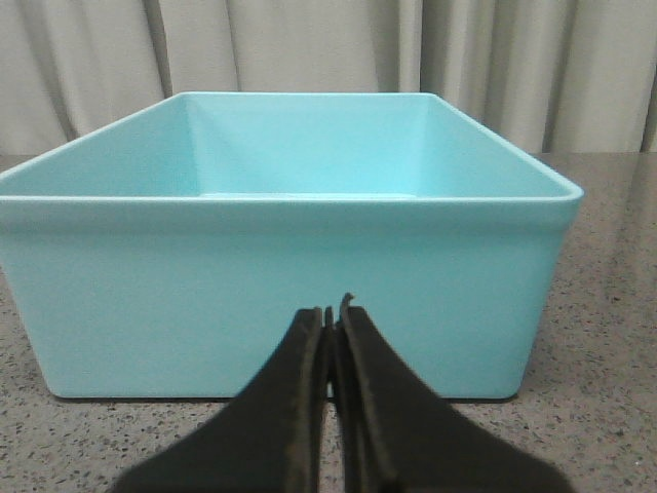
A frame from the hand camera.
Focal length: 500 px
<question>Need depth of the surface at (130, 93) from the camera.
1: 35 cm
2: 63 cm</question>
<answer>2</answer>
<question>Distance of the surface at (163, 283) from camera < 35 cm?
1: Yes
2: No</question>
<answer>1</answer>
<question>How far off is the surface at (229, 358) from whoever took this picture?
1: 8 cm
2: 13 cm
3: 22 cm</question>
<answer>3</answer>
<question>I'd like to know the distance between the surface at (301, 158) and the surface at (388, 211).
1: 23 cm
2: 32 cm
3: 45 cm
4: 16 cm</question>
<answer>2</answer>
